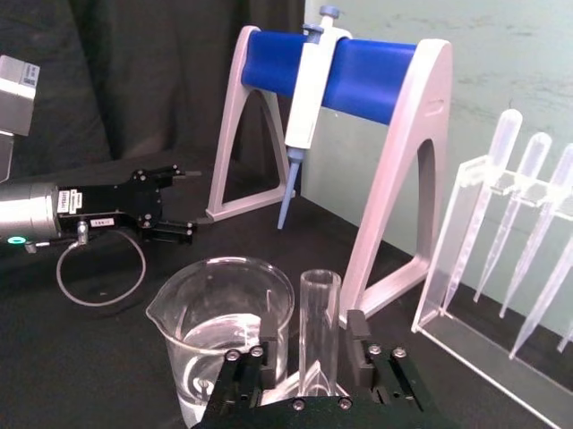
Prompt: What's the z-distance of pixel [357, 37] from the camera? I need it in m. Roughly is fine. Tell me briefly.
Response: Pixel [357, 37] is at a depth of 0.80 m.

Prompt: Compute the norm of the vector from pixel [158, 146] to pixel [55, 381]. I need it in m. Roughly is fine. Tell me briefly.
Response: The distance separating pixel [158, 146] and pixel [55, 381] is roughly 0.61 m.

Prompt: Straight-line distance, pixel [423, 134] to pixel [177, 26]? I need it in m. Roughly is fine. Tell me briefly.
Response: A straight line from pixel [423, 134] to pixel [177, 26] would be 0.64 m long.

